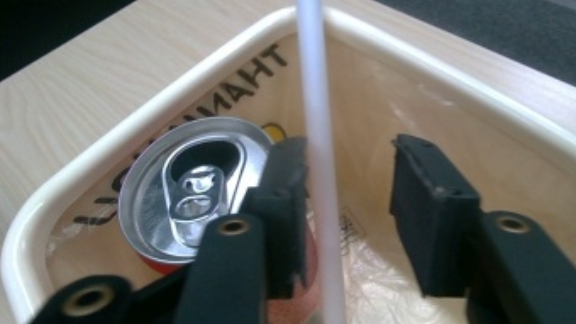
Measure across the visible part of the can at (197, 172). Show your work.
True size ≈ 5.3 cm
Edges: (132, 245), (244, 120)
Size in pixels = √((244 − 132)² + (245 − 120)²) = 168 px
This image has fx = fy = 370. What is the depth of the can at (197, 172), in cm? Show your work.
Distance = focal length × true size / size in pixels = 370 × 5.3 / 168 = 11.7 cm
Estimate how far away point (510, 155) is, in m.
0.136
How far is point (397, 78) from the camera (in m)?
0.160
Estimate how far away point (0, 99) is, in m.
0.383
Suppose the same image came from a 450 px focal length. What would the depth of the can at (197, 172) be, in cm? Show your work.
Distance = focal length × true size / size in pixels = 450 × 5.3 / 168 = 14.2 cm
